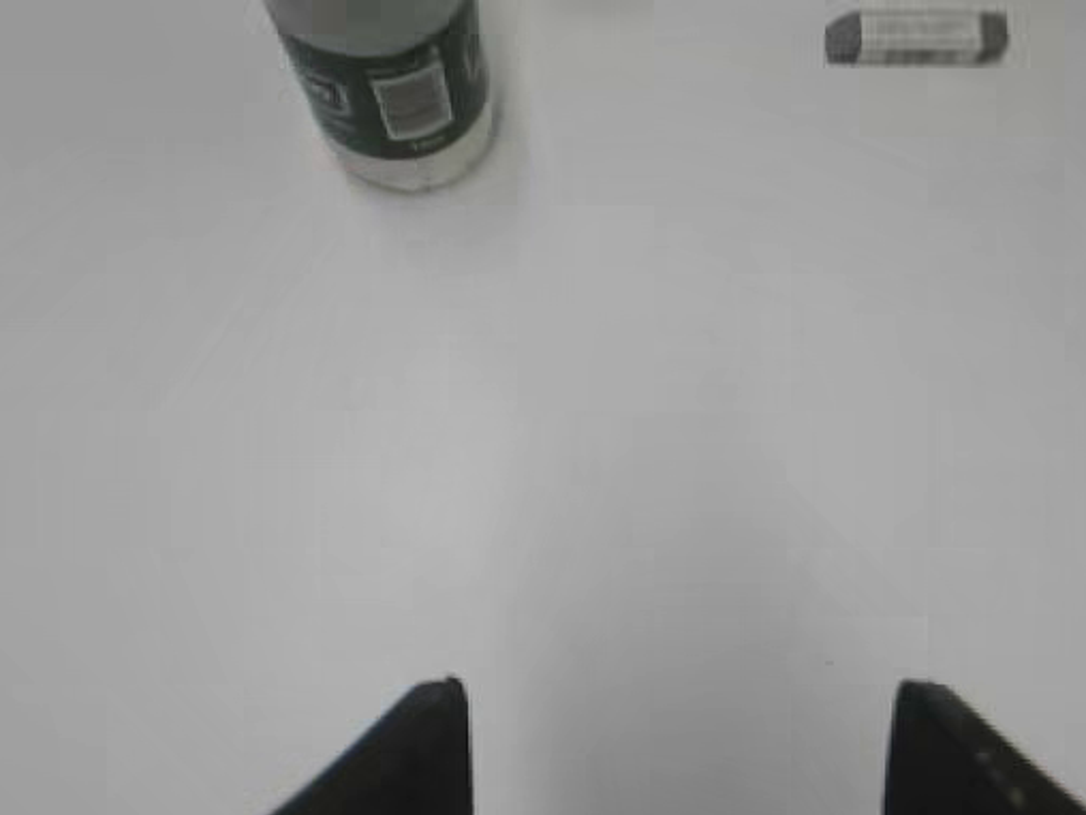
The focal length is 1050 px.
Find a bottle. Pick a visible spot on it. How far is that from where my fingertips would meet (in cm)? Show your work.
Where the fingertips would meet: at (679, 785), depth ≈ 12.0 cm
Bottle: at (390, 69), depth ≈ 29.7 cm
Ahead = object depth - fingertip depth = 29.7 - 12.0 = 17.7 cm
Right of the fingertips ≈ -7.7 cm
Down from the fingertips ≈ -14.9 cm
Distance = √(ahead² + right² + down²) = √(17.7² + (-7.7)² + (-14.9)²) = 24.4 cm
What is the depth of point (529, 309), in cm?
35.8
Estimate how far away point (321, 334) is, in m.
0.351
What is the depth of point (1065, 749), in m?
0.336
